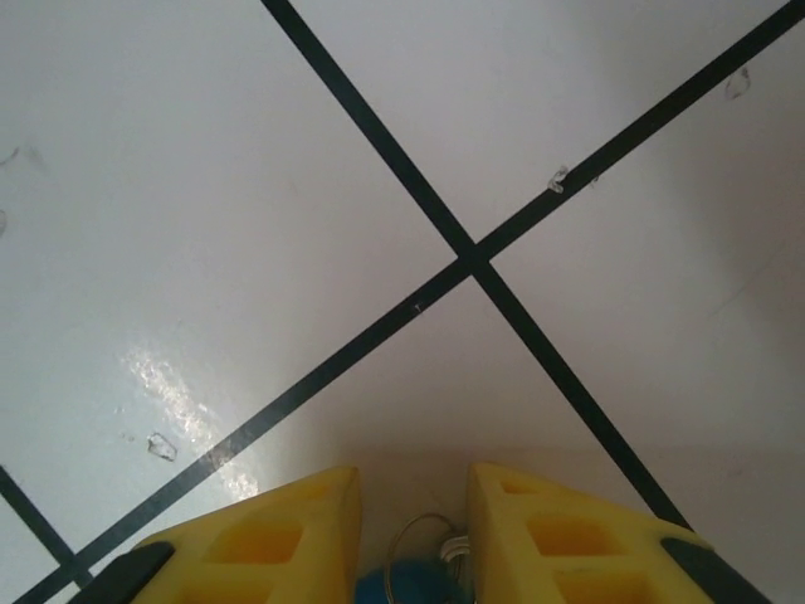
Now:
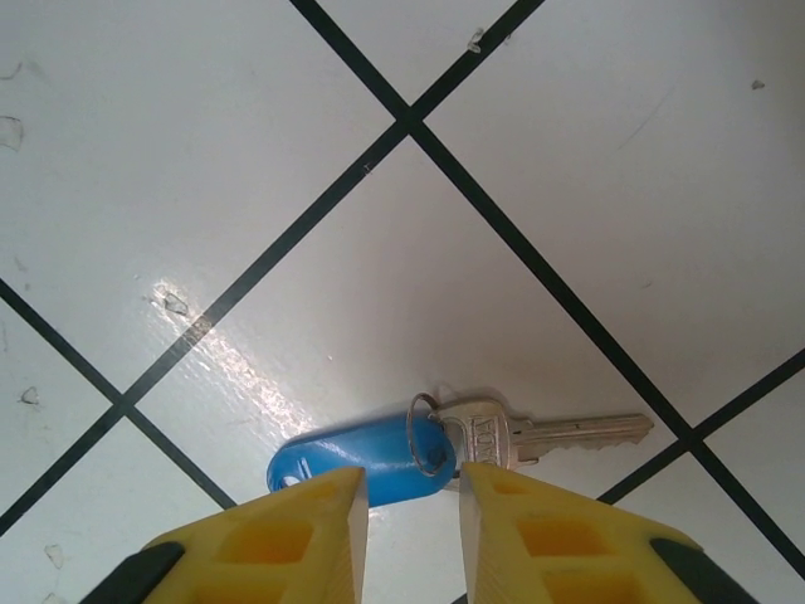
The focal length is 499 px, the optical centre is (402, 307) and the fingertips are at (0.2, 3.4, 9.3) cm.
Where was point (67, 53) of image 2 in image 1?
[75, 143]
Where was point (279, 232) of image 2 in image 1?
[305, 372]
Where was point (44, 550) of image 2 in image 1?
out of view
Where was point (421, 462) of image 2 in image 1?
out of view
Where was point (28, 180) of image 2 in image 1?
[1, 281]
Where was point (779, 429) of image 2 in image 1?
out of view
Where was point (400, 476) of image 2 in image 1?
out of view
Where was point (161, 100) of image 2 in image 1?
[180, 205]
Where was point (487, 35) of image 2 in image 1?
[571, 175]
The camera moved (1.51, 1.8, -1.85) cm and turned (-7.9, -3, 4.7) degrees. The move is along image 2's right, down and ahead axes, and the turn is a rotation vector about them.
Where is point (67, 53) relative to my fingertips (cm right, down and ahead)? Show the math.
In image 1: (75, 143)
Lens distortion: small
With the camera's turn undone = (75, 143) rotated by (7.9, 3, -4.7) degrees = (80, 97)
Disparity in y = 97 - 53 = 44 px
Pixels from centre = 97 - 307 = -210 px
Depth = (focal length * move down - pixels from centre * move ahead) / disparity = (499 * 1.8 - (-210) * (-1.85)) / 44 = (898.2 - 388.5) / 44 = 509.7 / 44 = 11.6 cm
Right of the camera = (x - centre x) * depth / focal length = (67 - 402) * 11.6 / 499 = -7.8 cm
Down from the camera = (y - centre y) * depth / focal length = (53 - 307) * 11.6 / 499 = -5.9 cm
From the fingertips = (right, down, depth) - fingertips = (-7.8, -5.9, 11.6) - (0.2, 3.4, 9.3) = (-8.0, -9.3, 2.3) cm
Between the fingers? no
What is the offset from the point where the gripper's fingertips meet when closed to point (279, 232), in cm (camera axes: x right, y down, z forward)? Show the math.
In image 1: (305, 372)
Lens distortion: small
With the camera's turn undone = (305, 372) rotated by (7.9, 3, -4.7) degrees = (335, 309)
Disparity in y = 309 - 232 = 77 px
Pixels from centre = 309 - 307 = 2 px
Depth = (focal length * move down - pixels from centre * move ahead) / disparity = (499 * 1.8 - 2 * (-1.85)) / 77 = (898.2 - (-3.7)) / 77 = 901.9 / 77 = 11.7 cm
Right of the camera = (x - centre x) * depth / focal length = (279 - 402) * 11.7 / 499 = -2.9 cm
Down from the camera = (y - centre y) * depth / focal length = (232 - 307) * 11.7 / 499 = -1.8 cm
From the fingertips = (right, down, depth) - fingertips = (-2.9, -1.8, 11.7) - (0.2, 3.4, 9.3) = (-3.1, -5.2, 2.4) cm
Between the fingers? no
